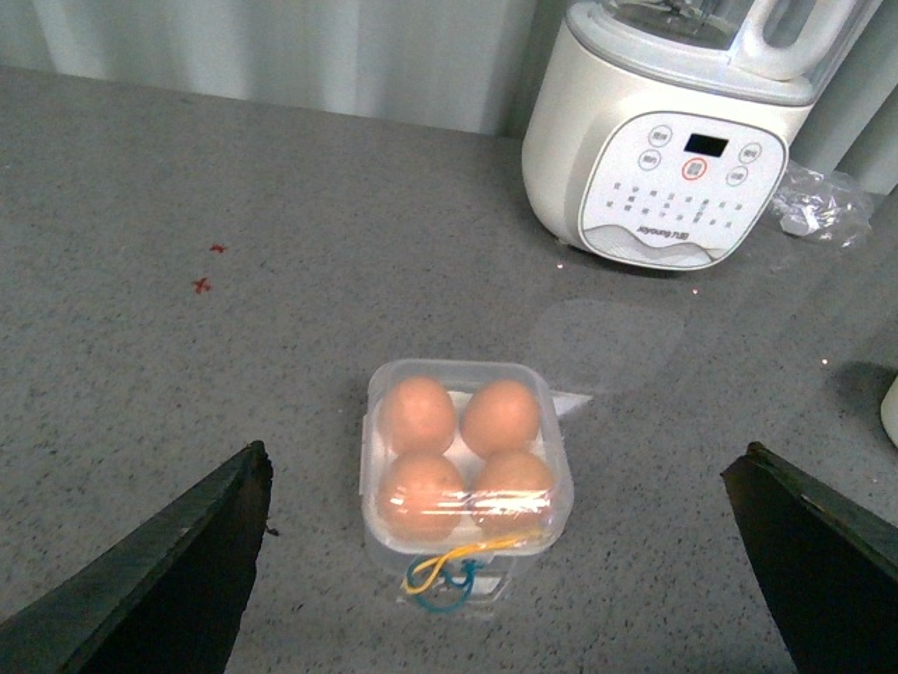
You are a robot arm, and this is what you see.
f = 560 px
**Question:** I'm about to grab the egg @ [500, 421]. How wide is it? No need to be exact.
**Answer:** Maybe 4 cm.

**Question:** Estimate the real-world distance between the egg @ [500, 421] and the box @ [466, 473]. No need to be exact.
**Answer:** It comes to 3 cm.

